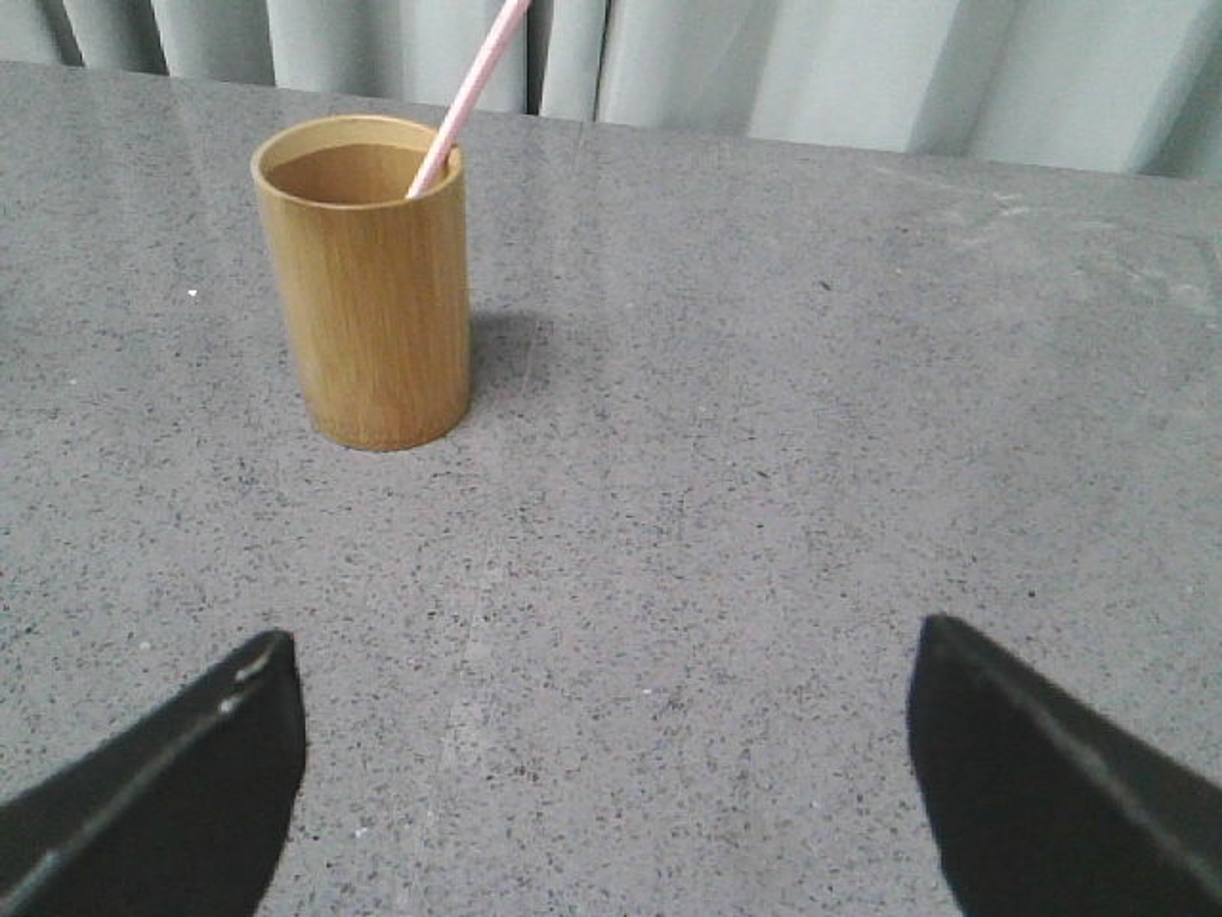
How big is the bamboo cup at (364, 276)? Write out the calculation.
Real size ≈ 14.4 cm
Opposite edges: (354, 117), (376, 447)
Apparent size = √((376 - 354)² + (447 - 117)²) = 331 px
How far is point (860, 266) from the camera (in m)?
0.587
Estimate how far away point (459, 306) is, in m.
0.414
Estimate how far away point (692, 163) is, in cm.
66.9
